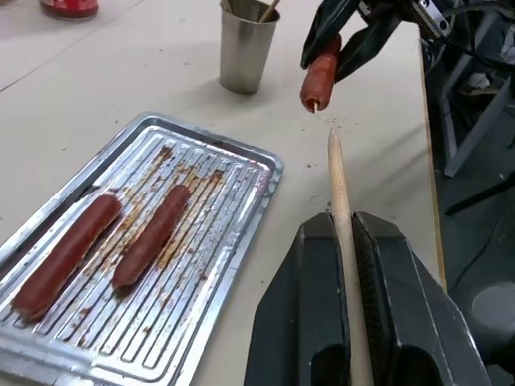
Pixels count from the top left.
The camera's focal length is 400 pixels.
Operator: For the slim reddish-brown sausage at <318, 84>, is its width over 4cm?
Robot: nope
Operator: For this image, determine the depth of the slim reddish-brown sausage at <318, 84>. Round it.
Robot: 22cm
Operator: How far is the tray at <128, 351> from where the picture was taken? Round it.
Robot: 23cm
